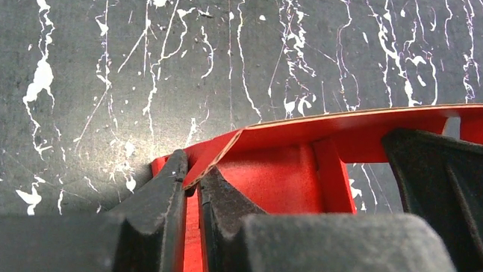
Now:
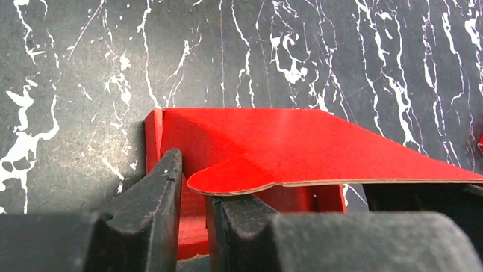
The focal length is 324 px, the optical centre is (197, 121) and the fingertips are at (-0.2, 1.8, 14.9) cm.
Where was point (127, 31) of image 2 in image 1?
[132, 115]
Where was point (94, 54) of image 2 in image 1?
[99, 144]
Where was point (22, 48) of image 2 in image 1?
[30, 146]
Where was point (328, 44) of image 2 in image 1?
[349, 102]
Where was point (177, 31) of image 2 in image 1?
[183, 108]
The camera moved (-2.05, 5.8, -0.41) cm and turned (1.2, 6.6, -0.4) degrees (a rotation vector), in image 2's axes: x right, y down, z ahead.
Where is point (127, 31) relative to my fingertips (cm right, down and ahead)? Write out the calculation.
In image 1: (132, 115)
Lens distortion: small
Without the rotation = (132, 115) rotated by (-1.2, -6.6, 0.4) degrees = (92, 121)
Parallax in y = 121 - 31 = 90 px
Pixels from centre = 121 - 121 = 0 px
Depth = (focal length * move down - pixels from centre * move ahead) / parallax = (324 * 5.8 - 0 * (-0.41)) / 90 = (1879.2 - 0) / 90 = 1879.2 / 90 = 20.9 cm
Right of the camera = (x - centre x) * depth / focal length = (127 - 197) * 20.9 / 324 = -4.5 cm
Down from the camera = (y - centre y) * depth / focal length = (31 - 121) * 20.9 / 324 = -5.8 cm
Offset = (right, down, depth) - fingertips = (-4.5, -5.8, 20.9) - (-0.2, 1.8, 14.9) = (-4.3, -7.6, 6.0) cm
Between the fingers? no
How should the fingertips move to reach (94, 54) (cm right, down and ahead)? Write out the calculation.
In image 1: (99, 144)
Lens distortion: small
Without the rotation = (99, 144) rotated by (-1.2, -6.6, 0.4) degrees = (56, 151)
Parallax in y = 151 - 54 = 97 px
Pixels from centre = 151 - 121 = 30 px
Depth = (focal length * move down - pixels from centre * move ahead) / parallax = (324 * 5.8 - 30 * (-0.41)) / 97 = (1879.2 - (-12.3)) / 97 = 1891.5 / 97 = 19.5 cm
Right of the camera = (x - centre x) * depth / focal length = (94 - 197) * 19.5 / 324 = -6.2 cm
Down from the camera = (y - centre y) * depth / focal length = (54 - 121) * 19.5 / 324 = -4.0 cm
Offset = (right, down, depth) - fingertips = (-6.2, -4.0, 19.5) - (-0.2, 1.8, 14.9) = (-6.0, -5.8, 4.6) cm
Between the fingers? no
